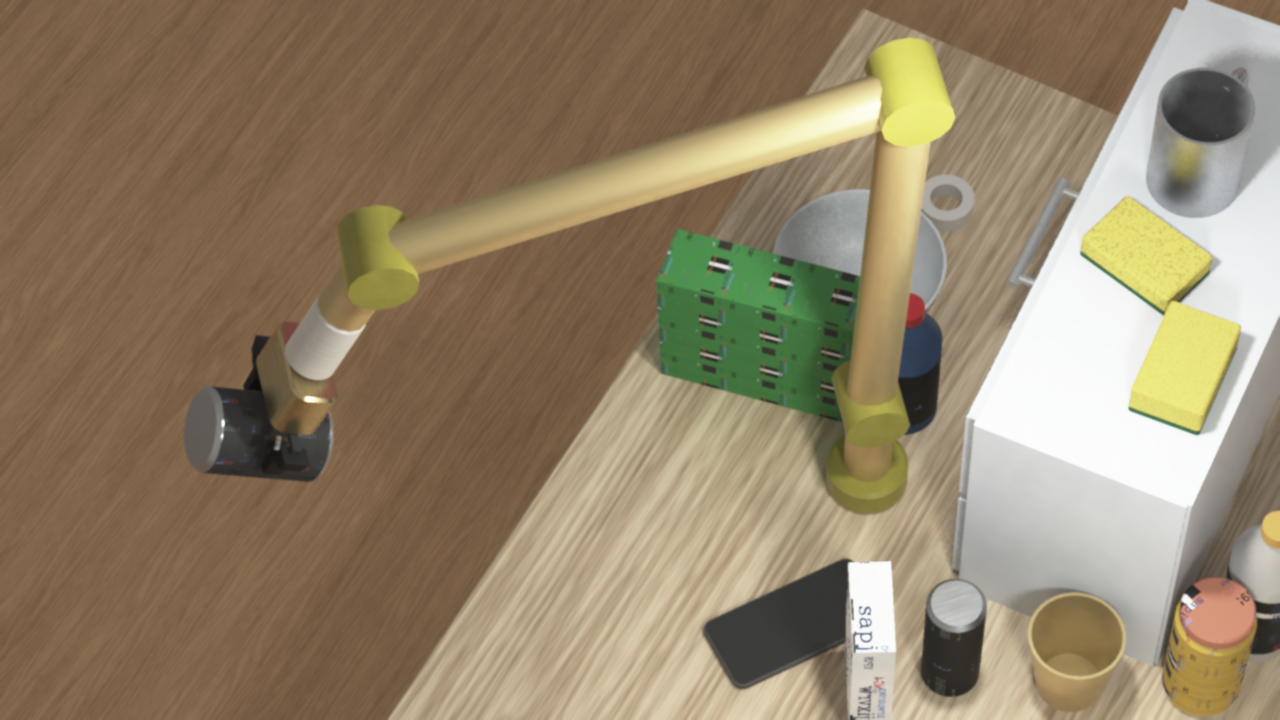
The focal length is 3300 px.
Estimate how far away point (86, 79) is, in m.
4.45
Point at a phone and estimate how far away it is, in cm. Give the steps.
Position in the image: (782, 626)
Opposite edges: (775, 590), (807, 659)
Span in pixels = √((807 − 775)² + (659 − 590)²) = 76 px
Physical span ≈ 7.3 cm
Depth = focal length × physical span / span in pixels = 3300 × 7.3 / 76 = 317.0 cm
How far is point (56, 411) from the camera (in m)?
4.17
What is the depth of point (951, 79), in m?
3.35
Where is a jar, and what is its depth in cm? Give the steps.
Position in the image: (1209, 646)
Opposite edges: (1170, 637), (1248, 655)
Span in pixels = √((1248 − 1170)² + (655 − 637)²) = 80 px
Physical span ≈ 6.9 cm
Depth = focal length × physical span / span in pixels = 3300 × 6.9 / 80 = 284.6 cm
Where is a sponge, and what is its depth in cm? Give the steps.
Position in the image: (1145, 255)
Opposite edges: (1099, 221), (1192, 288)
Span in pixels = √((1192 − 1099)² + (288 − 221)²) = 115 px
Physical span ≈ 10.2 cm
Depth = focal length × physical span / span in pixels = 3300 × 10.2 / 115 = 292.7 cm
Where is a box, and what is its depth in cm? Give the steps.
Position in the image: (755, 322)
Opposite edges: (657, 299), (851, 349)
Span in pixels = √((851 − 657)² + (349 − 299)²) = 200 px
Physical span ≈ 18.7 cm
Depth = focal length × physical span / span in pixels = 3300 × 18.7 / 200 = 308.6 cm
